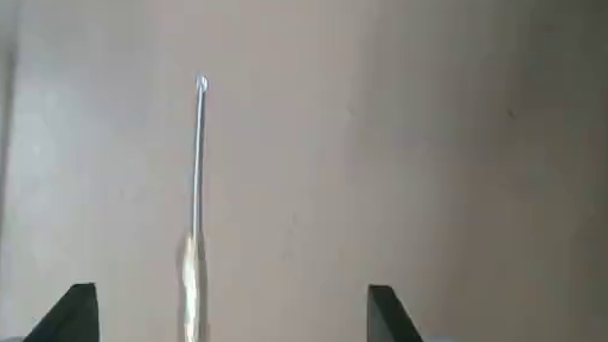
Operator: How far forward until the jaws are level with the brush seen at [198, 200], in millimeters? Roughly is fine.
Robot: 151 millimetres
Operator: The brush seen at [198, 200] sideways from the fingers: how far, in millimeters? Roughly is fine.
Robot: left 34 millimetres
